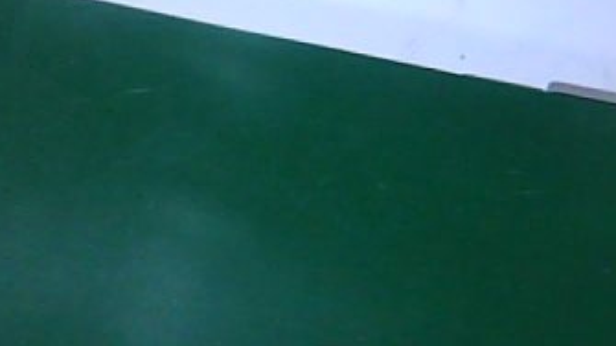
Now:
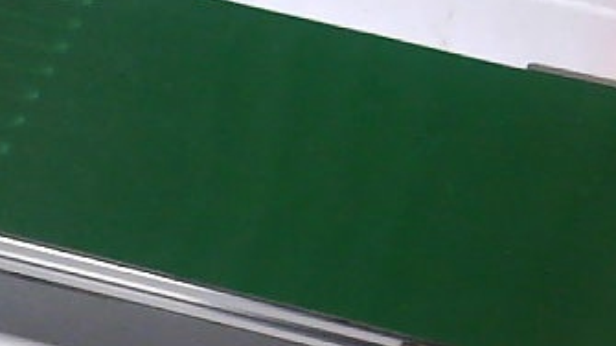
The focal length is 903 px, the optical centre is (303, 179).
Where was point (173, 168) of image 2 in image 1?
[139, 262]
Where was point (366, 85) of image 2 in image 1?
[359, 128]
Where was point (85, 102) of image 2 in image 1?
[37, 179]
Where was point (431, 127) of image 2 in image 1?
[432, 182]
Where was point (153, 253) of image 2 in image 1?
out of view
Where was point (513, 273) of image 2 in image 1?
out of view
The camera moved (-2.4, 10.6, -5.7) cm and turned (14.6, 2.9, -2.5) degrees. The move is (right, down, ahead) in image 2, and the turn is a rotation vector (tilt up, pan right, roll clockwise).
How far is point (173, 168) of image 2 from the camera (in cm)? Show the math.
Same point in image 1: (139, 262)
Lens distortion: small
Corrected for the turn = (139, 262) rotated by (-14.6, -2.9, 2.5) degrees = (71, 498)
Disparity in y = 498 - 168 = 330 px
Pixels from centre = 498 - 179 = 319 px
Depth = (focal length * move down - pixels from centre * move ahead) / disparity = (903 * 10.6 - 319 * (-5.7)) / 330 = (9571.8 - (-1818.3)) / 330 = 11390.1 / 330 = 34.5 cm
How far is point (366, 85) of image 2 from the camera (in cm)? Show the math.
Same point in image 1: (359, 128)
Lens distortion: small
Corrected for the turn = (359, 128) rotated by (-14.6, -2.9, 2.5) degrees = (311, 362)
Disparity in y = 362 - 85 = 277 px
Pixels from centre = 362 - 179 = 183 px
Depth = (focal length * move down - pixels from centre * move ahead) / disparity = (903 * 10.6 - 183 * (-5.7)) / 277 = (9571.8 - (-1043.1)) / 277 = 10614.9 / 277 = 38.3 cm
